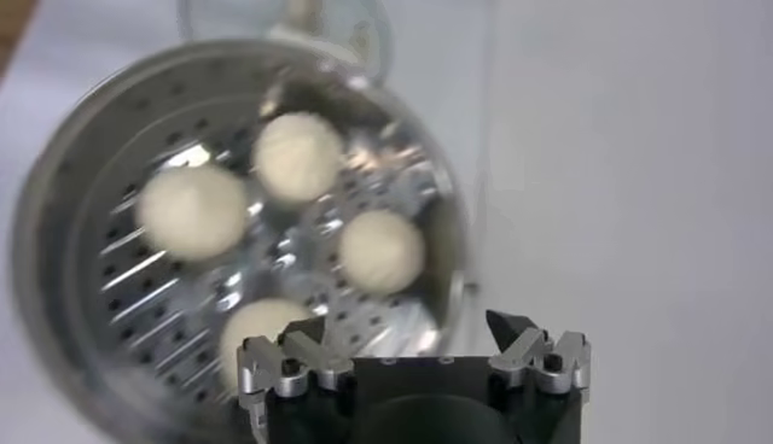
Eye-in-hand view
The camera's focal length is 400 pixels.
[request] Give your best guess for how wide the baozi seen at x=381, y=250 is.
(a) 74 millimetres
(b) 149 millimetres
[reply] a
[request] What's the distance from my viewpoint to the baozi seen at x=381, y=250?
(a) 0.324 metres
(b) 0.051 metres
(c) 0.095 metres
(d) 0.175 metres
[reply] a
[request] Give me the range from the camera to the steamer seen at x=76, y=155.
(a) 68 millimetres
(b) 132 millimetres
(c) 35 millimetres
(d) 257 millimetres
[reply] d
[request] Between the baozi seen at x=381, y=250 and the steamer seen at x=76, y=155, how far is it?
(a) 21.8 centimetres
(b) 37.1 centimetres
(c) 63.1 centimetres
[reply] a
